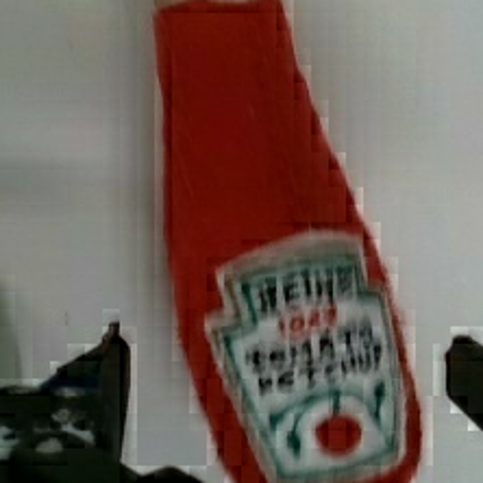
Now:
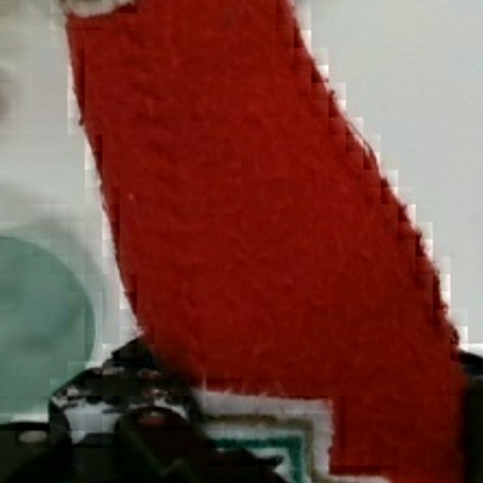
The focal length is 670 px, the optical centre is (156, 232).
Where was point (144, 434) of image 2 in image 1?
on the gripper
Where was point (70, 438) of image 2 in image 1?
on the gripper
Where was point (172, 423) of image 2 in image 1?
on the gripper
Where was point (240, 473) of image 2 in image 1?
on the gripper
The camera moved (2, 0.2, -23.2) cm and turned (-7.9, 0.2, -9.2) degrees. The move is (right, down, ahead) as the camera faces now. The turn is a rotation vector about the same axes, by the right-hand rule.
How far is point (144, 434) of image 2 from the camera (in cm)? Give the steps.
In image 1: it moves with the camera, so can't triangulate
Estimated depth ≈ 10.4 cm
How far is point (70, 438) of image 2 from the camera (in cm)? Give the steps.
In image 1: it moves with the camera, so can't triangulate
Estimated depth ≈ 10.4 cm
